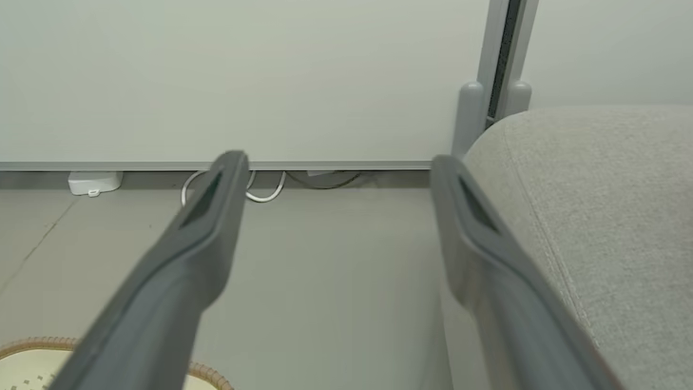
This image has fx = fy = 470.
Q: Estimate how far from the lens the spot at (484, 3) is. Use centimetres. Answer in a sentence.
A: Relative to the camera, the spot at (484, 3) sits at a depth of 68.1 cm.
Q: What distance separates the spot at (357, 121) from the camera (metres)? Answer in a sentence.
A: Relative to the camera, the spot at (357, 121) sits at a depth of 0.813 m.
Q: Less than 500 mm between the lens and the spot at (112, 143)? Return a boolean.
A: false
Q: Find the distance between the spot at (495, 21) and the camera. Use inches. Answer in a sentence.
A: Measured from the camera, the spot at (495, 21) is 27.6 in away.
